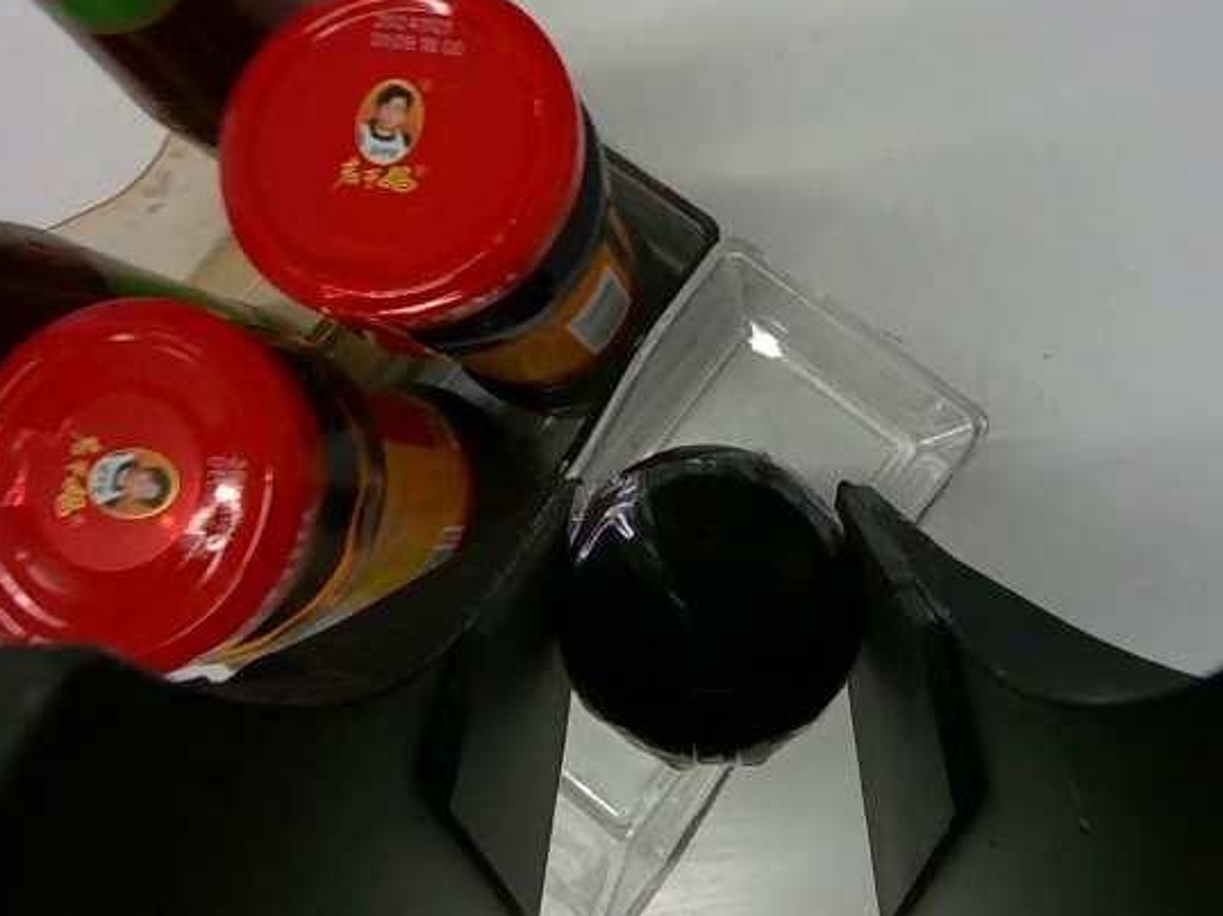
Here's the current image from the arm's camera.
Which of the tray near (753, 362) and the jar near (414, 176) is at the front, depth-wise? The jar
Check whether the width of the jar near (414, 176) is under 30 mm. No
